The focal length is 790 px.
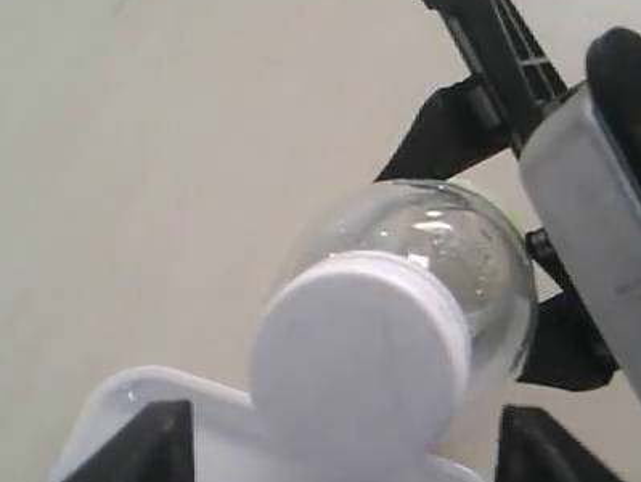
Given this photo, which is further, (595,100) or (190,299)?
(190,299)

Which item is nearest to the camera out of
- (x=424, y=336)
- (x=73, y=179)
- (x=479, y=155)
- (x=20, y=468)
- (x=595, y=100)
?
(x=424, y=336)

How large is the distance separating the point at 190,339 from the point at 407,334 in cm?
24.2

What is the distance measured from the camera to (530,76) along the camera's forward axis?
235mm

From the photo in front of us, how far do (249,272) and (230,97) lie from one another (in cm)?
9.6

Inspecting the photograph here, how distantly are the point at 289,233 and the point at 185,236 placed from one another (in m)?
0.051

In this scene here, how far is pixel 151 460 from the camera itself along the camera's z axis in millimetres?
97

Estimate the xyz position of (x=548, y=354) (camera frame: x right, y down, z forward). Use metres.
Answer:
(0.069, 0.034, 0.236)

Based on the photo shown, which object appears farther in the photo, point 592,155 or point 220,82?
point 220,82

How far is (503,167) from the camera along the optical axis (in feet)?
1.244

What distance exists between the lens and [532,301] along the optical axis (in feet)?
0.661

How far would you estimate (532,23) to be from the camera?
0.404 metres

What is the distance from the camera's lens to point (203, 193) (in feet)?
1.289

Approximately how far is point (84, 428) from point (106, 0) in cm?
23.0

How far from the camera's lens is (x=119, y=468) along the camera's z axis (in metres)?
0.093

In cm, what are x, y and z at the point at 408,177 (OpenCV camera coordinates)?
(2.8, -2.0, 25.1)

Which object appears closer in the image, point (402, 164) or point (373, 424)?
point (373, 424)

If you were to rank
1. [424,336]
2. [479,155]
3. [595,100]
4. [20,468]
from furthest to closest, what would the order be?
1. [20,468]
2. [479,155]
3. [595,100]
4. [424,336]

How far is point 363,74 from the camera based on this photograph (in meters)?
0.406

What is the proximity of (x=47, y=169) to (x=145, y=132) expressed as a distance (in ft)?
0.172

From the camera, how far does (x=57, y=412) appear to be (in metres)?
0.362

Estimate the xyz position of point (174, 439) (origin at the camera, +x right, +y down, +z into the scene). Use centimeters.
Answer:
(-1.9, 2.6, 10.5)
